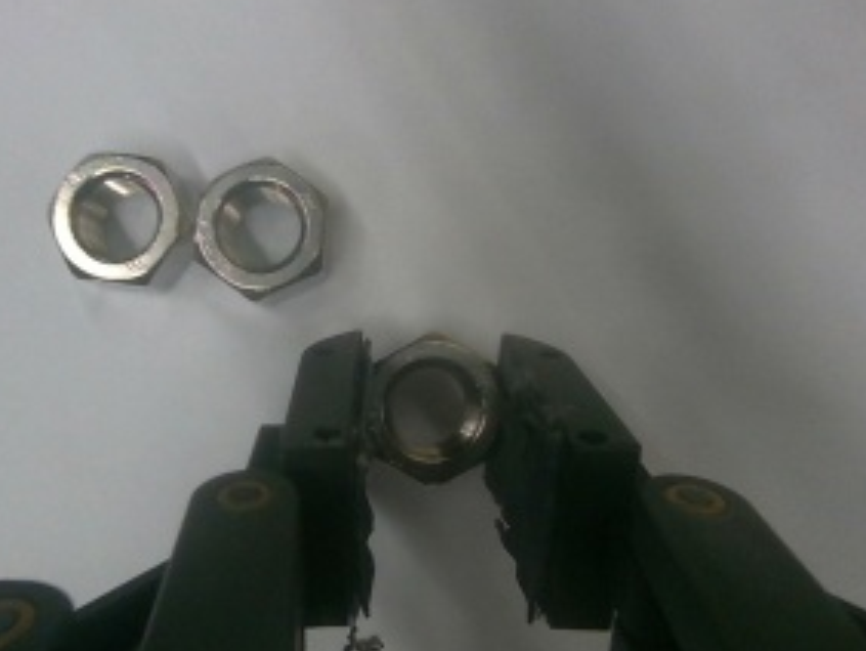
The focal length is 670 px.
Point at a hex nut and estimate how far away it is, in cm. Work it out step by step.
Location: (443, 459)
Endpoints: (373, 379), (494, 439)
Span in the image = sqrt((494 - 373)^2 + (439 - 379)^2) = 135 px
Actual span: about 1.9 cm
Depth = focal length * actual span / span in the image = 670 * 1.9 / 135 = 9.4 cm
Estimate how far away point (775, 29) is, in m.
0.118
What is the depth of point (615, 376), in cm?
11.8
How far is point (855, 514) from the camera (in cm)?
11.8
